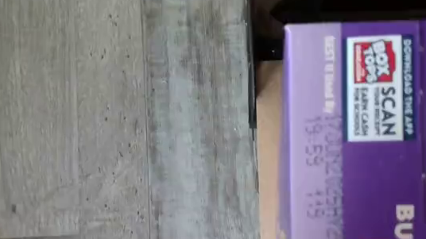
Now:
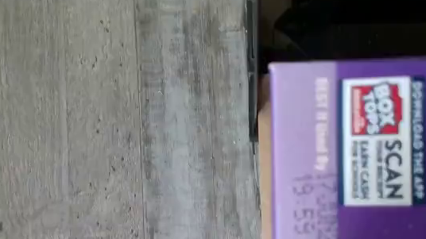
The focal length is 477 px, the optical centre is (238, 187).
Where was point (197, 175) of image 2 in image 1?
[200, 160]
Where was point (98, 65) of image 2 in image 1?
[106, 56]
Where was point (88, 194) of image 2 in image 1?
[97, 178]
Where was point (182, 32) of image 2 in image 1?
[186, 26]
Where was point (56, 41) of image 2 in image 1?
[68, 34]
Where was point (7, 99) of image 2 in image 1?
[21, 89]
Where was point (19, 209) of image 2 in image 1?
[32, 192]
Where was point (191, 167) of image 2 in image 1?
[194, 152]
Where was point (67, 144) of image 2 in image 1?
[77, 131]
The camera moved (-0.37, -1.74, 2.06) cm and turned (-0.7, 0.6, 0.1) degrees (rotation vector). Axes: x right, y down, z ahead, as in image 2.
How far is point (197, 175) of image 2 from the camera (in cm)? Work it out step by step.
Same point in image 1: (200, 160)
Lens distortion: small
Without the rotation = (200, 160) rotated by (0.7, -0.6, -0.1) degrees = (195, 154)
Shift in y = 154 - 175 = -21 px
Pixels from centre = 154 - 187 = -33 px
Depth = (focal length · move down - pixels from centre · move ahead) / shift = (477 · (-1.74) - (-33) · 2.06) / (-21) = (-829.98 - (-67.98)) / (-21) = -762 / (-21) = 36.3 cm
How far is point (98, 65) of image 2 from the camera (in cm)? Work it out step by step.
Same point in image 1: (106, 56)
Lens distortion: small
Without the rotation = (106, 56) rotated by (0.7, -0.6, -0.1) degrees = (100, 50)
Shift in y = 50 - 65 = -15 px
Pixels from centre = 50 - 187 = -137 px
Depth = (focal length · move down - pixels from centre · move ahead) / shift = (477 · (-1.74) - (-137) · 2.06) / (-15) = (-829.98 - (-282.22)) / (-15) = -547.76 / (-15) = 36.5 cm
